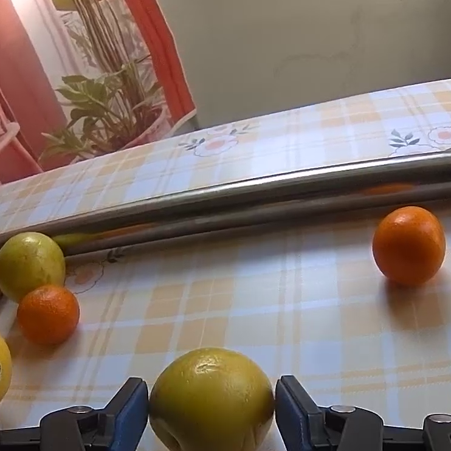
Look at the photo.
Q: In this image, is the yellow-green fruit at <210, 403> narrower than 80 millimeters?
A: yes
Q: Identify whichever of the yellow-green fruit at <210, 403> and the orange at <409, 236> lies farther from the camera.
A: It would be the orange.
